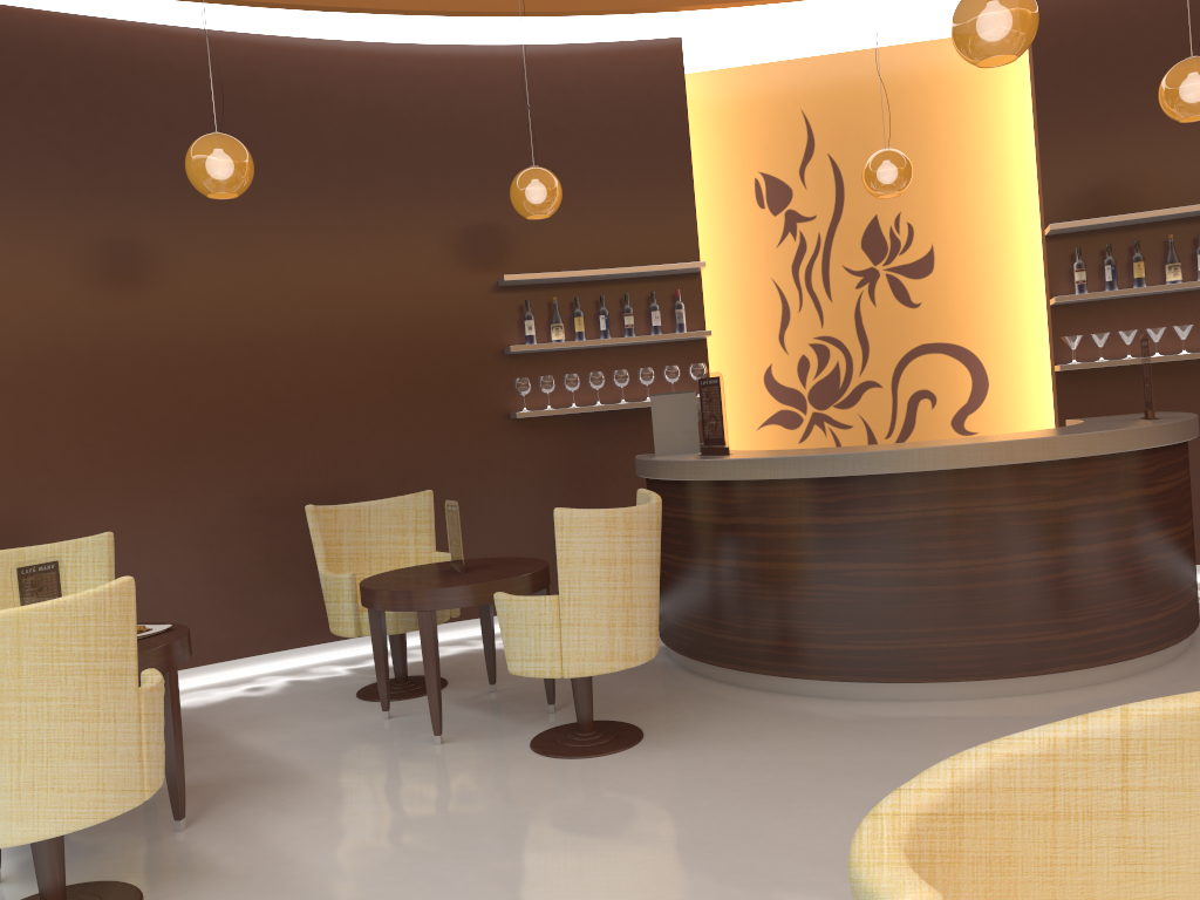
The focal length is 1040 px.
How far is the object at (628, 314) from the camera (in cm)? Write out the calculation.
Endpoints: (627, 293), (630, 337)
Real size ~ 29.1 cm
Size in pixels = sqrt((630 - 627)**2 + (337 - 293)**2) = 44 px
Distance = focal length * real size / size in pixels = 1040 * 29.1 / 44 = 687.8 cm
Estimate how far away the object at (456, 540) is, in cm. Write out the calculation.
Endpoints: (450, 500), (458, 571)
Real size ~ 33.7 cm
Size in pixels = sqrt((458 - 450)**2 + (571 - 500)**2) = 71 px
Distance = focal length * real size / size in pixels = 1040 * 33.7 / 71 = 493.6 cm
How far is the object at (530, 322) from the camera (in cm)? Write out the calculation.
Endpoints: (527, 299), (531, 344)
Real size ~ 29.2 cm
Size in pixels = sqrt((531 - 527)**2 + (344 - 299)**2) = 45 px
Distance = focal length * real size / size in pixels = 1040 * 29.2 / 45 = 674.8 cm
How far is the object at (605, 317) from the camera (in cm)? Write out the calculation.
Endpoints: (602, 294), (605, 339)
Real size ~ 29.0 cm
Size in pixels = sqrt((605 - 602)**2 + (339 - 294)**2) = 45 px
Distance = focal length * real size / size in pixels = 1040 * 29.0 / 45 = 670.2 cm
